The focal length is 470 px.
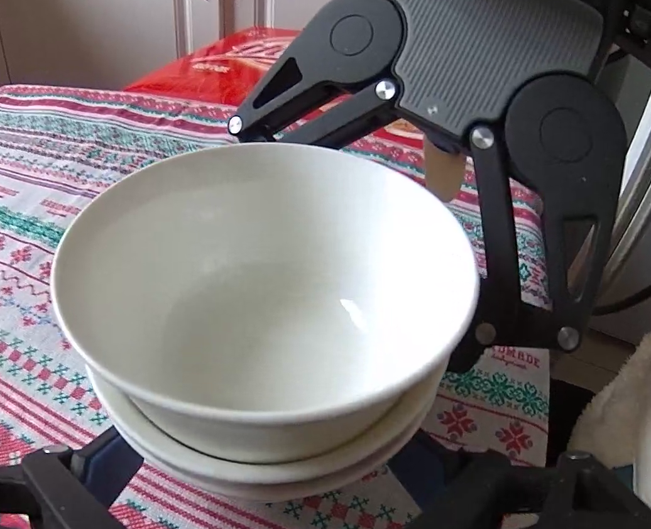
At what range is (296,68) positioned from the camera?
180 millimetres

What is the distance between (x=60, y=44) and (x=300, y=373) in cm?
107.7

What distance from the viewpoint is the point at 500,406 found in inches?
7.85

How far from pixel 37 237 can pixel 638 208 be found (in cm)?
67.9

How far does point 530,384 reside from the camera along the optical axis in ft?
0.689

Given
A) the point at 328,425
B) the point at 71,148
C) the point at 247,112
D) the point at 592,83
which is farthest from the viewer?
the point at 71,148

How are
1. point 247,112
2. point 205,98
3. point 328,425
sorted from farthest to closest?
point 205,98 > point 247,112 > point 328,425

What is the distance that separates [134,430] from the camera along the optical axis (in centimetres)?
9.1

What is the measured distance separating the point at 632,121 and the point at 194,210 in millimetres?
644

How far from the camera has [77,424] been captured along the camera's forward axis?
16.7cm

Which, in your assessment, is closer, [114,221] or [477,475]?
[477,475]

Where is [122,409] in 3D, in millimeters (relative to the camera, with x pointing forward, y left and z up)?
(93, 45, -32)

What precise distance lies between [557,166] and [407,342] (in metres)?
0.073

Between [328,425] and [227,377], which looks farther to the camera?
[227,377]

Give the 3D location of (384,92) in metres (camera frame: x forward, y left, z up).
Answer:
(0.160, -0.022, 0.062)

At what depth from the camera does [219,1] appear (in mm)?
732

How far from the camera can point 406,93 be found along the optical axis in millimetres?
156

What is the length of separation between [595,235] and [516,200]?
0.218m

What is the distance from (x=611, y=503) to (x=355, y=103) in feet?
0.483

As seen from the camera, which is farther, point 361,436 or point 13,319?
point 13,319

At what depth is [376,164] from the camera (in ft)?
0.491

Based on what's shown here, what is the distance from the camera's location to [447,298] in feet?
0.389

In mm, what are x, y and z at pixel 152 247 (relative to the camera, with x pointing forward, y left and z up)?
(140, 54, 6)
